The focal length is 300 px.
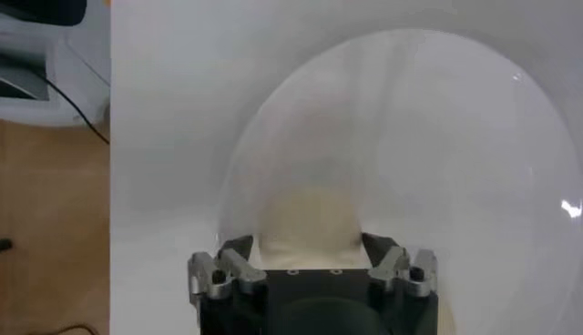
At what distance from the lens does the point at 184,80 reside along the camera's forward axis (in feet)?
0.753

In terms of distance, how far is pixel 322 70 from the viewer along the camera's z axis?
0.709 feet

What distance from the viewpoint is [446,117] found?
25.0 cm

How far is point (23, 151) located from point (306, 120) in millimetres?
1095

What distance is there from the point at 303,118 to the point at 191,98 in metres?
0.088

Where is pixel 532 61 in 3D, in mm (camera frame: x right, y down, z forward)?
(219, -102, 272)

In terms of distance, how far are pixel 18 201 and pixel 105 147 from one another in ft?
1.023

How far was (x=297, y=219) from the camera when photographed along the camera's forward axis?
255mm

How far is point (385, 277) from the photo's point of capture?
0.503 ft

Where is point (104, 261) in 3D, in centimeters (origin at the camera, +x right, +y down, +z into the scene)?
(-62.7, 29.3, 98.3)

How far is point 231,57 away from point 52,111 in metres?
0.757

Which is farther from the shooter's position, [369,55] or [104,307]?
[104,307]

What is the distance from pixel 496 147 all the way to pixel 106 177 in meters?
1.049

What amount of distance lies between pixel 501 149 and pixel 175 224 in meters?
0.280

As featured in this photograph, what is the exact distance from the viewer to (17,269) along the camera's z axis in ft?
3.111

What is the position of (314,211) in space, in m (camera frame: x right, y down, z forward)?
(0.018, 0.033, 0.258)

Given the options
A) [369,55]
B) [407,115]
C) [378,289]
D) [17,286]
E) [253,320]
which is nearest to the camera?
[253,320]

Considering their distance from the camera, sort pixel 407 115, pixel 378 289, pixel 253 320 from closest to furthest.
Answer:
pixel 253 320 → pixel 378 289 → pixel 407 115

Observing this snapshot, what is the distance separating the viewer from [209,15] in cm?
22.9

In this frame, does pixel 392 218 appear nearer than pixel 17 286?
Yes

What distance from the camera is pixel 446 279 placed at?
26.8 centimetres

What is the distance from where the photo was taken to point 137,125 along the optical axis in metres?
0.227

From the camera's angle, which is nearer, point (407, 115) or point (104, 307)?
point (407, 115)
